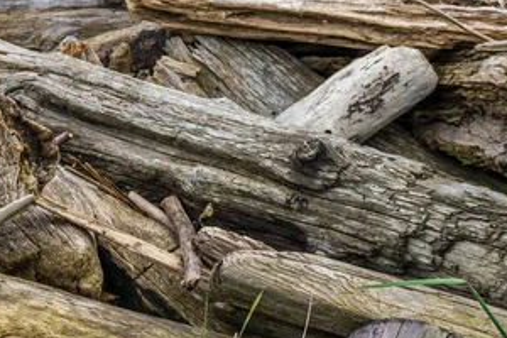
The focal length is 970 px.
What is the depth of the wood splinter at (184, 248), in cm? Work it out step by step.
Endpoints: (171, 195), (195, 287)
True span ≈ 29.5 cm
Span in the image = √((195 - 171)² + (287 - 195)²) = 95 px
Depth = focal length × true span / span in the image = 970 × 29.5 / 95 = 301.2 cm
